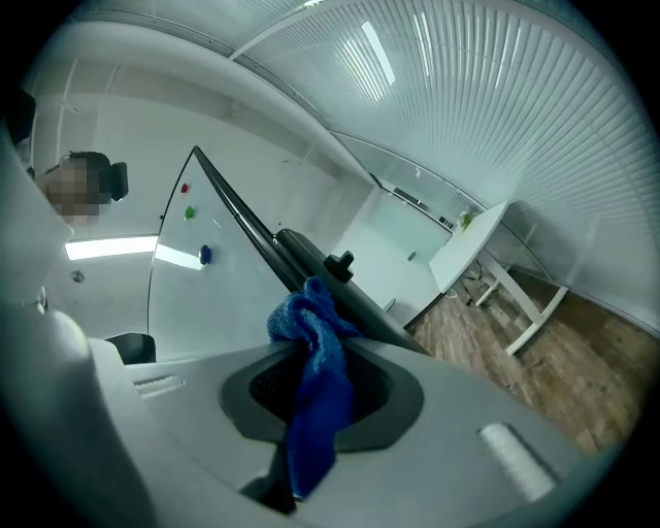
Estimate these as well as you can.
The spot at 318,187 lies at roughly 2.87 m from the camera.
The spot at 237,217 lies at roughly 0.17 m from the camera.
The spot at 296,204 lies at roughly 2.81 m from the camera.
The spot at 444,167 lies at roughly 0.68 m from the camera.
